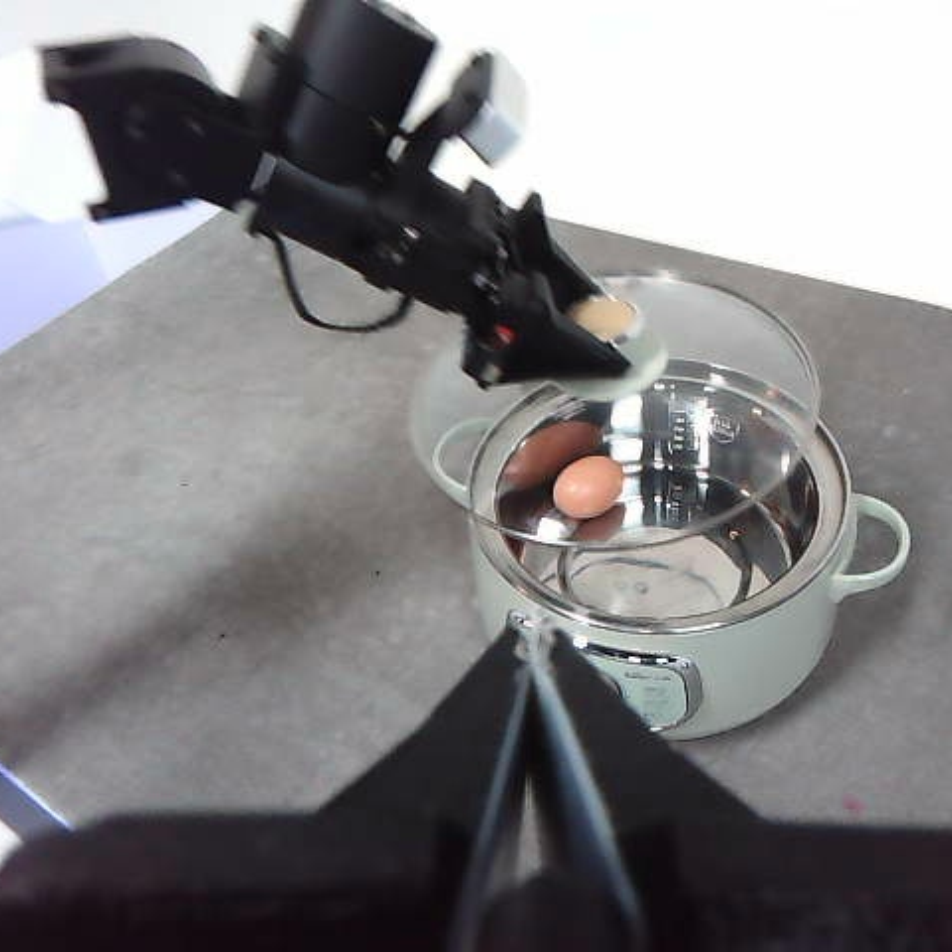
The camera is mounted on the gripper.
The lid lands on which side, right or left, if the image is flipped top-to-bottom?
right
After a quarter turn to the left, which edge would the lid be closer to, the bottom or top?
top
